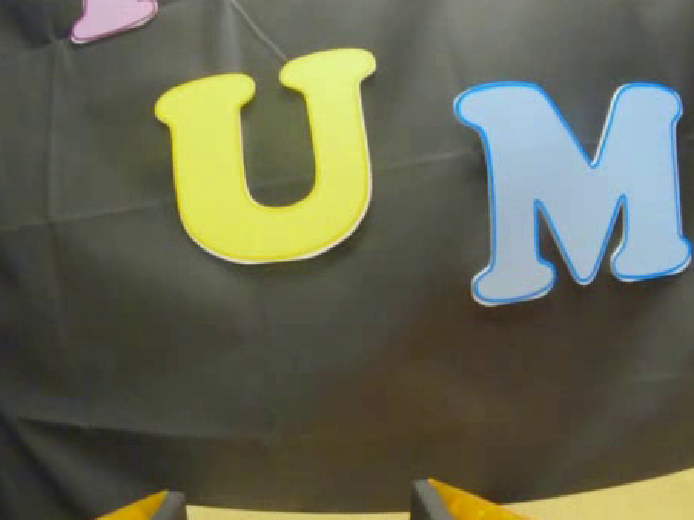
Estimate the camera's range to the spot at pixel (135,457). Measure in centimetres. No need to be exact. 75
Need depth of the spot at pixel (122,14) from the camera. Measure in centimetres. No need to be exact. 90
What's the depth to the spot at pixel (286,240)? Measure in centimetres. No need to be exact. 75
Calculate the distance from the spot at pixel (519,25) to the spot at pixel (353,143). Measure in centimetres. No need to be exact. 39
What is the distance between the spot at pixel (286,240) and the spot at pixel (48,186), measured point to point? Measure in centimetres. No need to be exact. 52
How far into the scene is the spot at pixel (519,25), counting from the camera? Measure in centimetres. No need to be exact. 73
